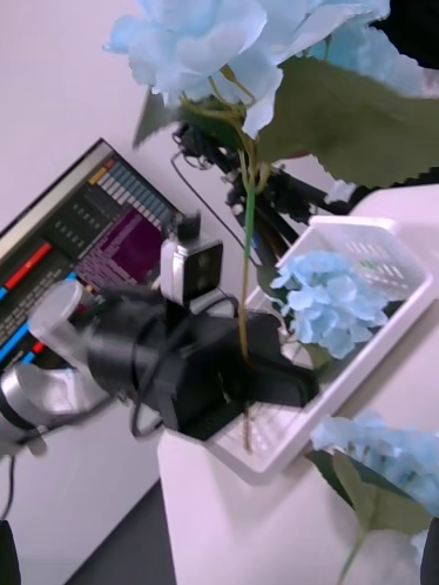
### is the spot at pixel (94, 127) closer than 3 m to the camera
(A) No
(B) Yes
B

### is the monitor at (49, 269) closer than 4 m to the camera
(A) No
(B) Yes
B

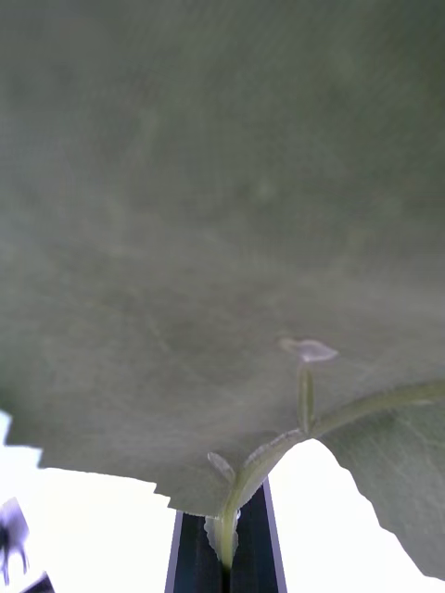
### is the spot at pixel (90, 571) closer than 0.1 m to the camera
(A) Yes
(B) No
B

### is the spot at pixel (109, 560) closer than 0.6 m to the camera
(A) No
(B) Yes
B

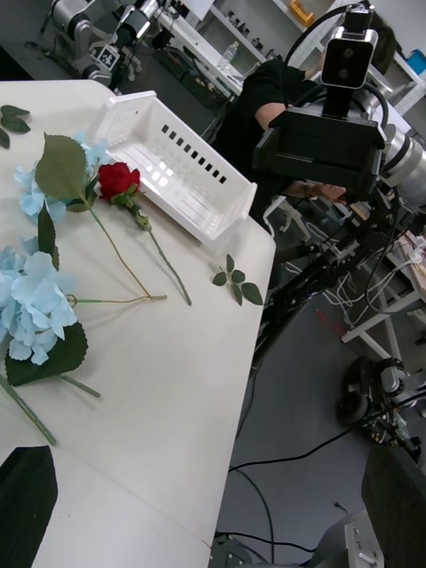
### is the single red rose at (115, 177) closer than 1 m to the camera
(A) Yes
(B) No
A

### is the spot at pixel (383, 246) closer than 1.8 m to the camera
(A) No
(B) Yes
B

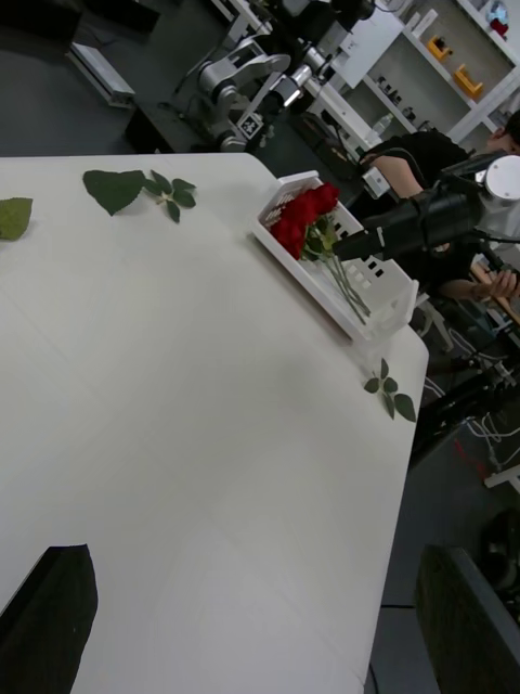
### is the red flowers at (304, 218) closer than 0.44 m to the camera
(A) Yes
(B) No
B

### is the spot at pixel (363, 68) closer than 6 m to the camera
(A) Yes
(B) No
A

